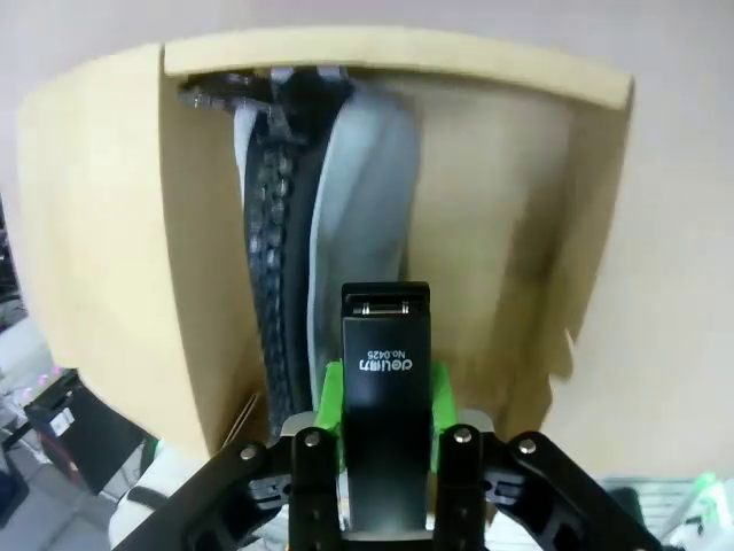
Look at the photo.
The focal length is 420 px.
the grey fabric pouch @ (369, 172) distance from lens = 0.156 meters
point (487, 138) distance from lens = 0.210 meters
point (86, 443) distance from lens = 1.512 meters
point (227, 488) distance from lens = 0.088 meters
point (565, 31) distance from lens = 0.176 meters
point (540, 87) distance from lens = 0.121 meters
